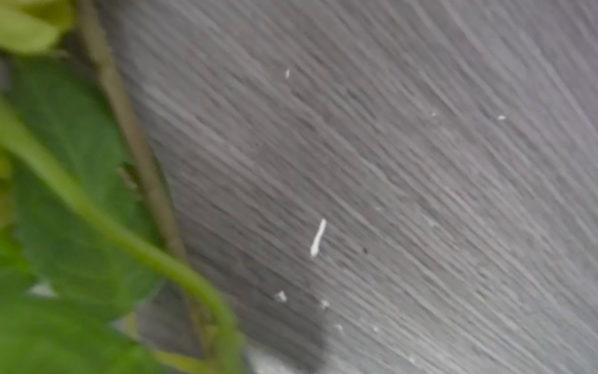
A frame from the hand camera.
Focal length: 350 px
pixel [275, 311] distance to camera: 9.2 cm
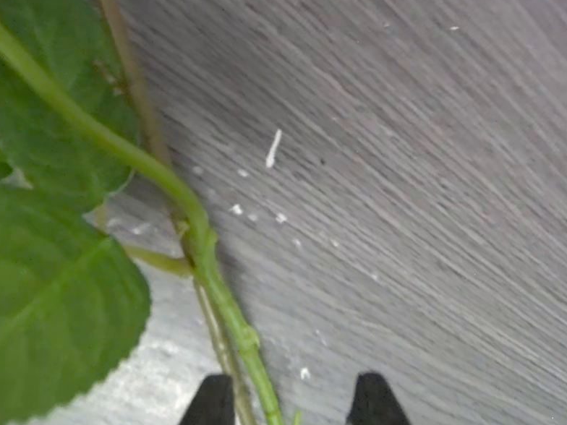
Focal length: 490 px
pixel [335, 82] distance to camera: 12.7 cm
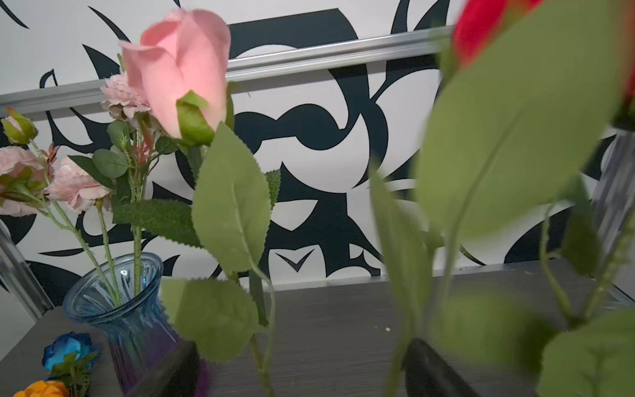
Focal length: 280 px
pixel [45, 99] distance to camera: 40.1 cm
